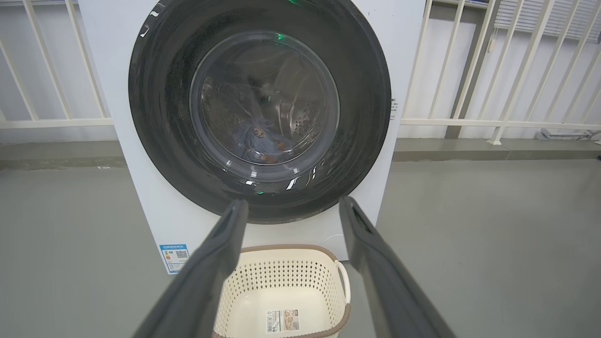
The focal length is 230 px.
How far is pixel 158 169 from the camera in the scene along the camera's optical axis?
432mm

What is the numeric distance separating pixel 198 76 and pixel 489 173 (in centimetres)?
145.6

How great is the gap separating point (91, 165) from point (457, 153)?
2048mm

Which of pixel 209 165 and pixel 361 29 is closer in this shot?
pixel 361 29

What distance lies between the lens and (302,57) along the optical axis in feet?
1.356

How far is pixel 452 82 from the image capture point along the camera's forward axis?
133.4 cm

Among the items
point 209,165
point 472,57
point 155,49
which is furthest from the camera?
point 472,57

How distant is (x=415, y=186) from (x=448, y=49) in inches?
31.11

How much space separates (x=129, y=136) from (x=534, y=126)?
87.99 inches

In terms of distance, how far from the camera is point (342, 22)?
345 millimetres

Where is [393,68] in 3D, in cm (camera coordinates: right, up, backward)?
(17.7, 18.2, -42.7)

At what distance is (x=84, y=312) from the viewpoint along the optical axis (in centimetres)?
51.2

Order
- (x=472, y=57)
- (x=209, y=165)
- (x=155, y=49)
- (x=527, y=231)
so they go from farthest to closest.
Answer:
(x=472, y=57) > (x=527, y=231) > (x=209, y=165) > (x=155, y=49)

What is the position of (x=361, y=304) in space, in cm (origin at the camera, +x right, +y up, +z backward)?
(14.9, -34.1, -54.7)

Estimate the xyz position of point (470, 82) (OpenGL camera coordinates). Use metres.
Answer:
(1.035, 0.498, -1.345)

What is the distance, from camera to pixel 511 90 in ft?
4.609

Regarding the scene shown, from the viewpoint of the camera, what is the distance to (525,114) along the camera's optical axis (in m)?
1.511

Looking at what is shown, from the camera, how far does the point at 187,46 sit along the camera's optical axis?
0.362 meters

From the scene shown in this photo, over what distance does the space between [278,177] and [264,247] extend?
180mm

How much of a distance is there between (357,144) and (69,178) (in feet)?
4.556

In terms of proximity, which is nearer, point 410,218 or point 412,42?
point 412,42

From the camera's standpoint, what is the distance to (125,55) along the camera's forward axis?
0.362 meters

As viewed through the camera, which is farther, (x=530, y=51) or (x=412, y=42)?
(x=530, y=51)
